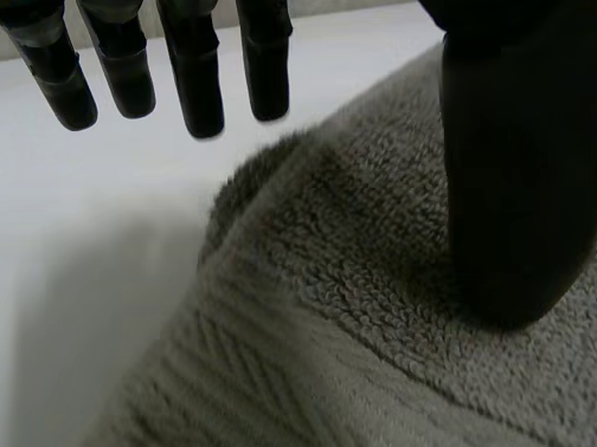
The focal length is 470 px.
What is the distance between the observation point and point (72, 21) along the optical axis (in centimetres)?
57.0

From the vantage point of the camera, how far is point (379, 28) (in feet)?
2.157

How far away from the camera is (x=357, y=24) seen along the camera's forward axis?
0.679 m

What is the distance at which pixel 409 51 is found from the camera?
58.4 cm

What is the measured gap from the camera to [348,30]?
25.53 inches

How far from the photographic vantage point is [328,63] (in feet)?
1.735

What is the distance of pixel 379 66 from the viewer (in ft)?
1.729
